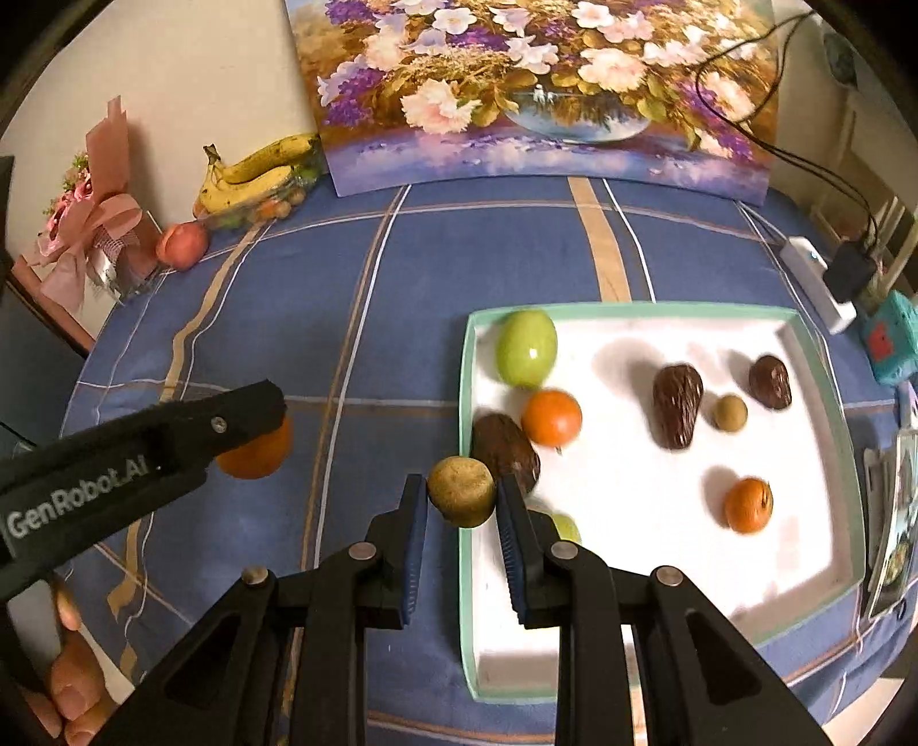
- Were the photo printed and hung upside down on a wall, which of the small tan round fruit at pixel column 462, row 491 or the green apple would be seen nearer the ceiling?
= the small tan round fruit
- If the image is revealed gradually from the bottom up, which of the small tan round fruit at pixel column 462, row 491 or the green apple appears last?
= the green apple
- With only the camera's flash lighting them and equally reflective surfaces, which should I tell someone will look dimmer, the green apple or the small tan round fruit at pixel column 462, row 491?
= the green apple
